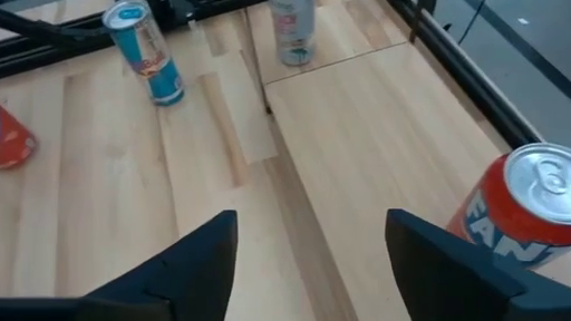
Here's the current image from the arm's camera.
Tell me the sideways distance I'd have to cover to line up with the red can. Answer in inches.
right: 5.2

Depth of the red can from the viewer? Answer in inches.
7.9

